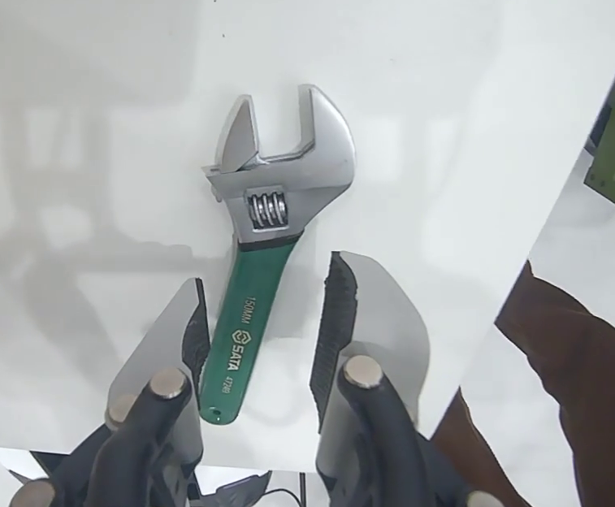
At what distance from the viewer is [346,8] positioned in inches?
3.98

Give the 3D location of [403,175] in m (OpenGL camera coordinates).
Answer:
(0.029, 0.024, -0.125)

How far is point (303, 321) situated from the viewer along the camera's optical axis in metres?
0.16

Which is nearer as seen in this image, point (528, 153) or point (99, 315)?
point (528, 153)

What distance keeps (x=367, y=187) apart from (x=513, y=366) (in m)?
1.14

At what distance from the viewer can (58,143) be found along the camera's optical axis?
115mm

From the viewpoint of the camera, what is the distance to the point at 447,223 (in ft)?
0.44

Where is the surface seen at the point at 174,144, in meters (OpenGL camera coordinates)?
(-0.041, 0.033, -0.117)

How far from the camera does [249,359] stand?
6.13 inches

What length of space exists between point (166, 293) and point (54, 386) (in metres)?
0.09

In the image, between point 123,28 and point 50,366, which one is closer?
point 123,28

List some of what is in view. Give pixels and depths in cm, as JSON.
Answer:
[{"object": "green-handled adjustable wrench", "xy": [272, 201], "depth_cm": 11.9}]

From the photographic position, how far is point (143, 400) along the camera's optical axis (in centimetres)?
7.8

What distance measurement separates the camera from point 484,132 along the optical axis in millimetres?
119

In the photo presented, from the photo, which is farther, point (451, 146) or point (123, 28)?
point (451, 146)

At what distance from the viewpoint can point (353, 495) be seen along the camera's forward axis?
0.07 metres

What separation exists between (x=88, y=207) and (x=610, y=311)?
1213mm

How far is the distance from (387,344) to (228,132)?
0.236 ft
